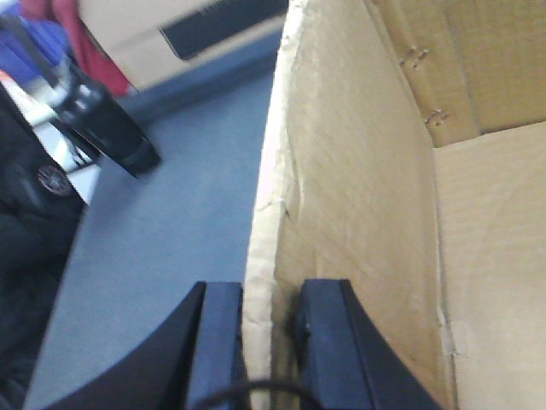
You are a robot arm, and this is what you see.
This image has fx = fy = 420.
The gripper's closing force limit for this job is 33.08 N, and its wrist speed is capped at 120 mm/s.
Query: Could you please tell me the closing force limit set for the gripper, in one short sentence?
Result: The closing force limit is 33.08 N.
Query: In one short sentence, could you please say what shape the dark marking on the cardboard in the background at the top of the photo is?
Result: The dark marking is roughly rectangular.
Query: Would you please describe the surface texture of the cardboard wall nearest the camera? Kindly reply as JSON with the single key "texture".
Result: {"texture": "slightly wrinkled"}
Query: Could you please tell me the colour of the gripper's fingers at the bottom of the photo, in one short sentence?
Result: The gripper's fingers are dark blue-grey.
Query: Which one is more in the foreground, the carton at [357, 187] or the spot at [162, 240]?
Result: carton
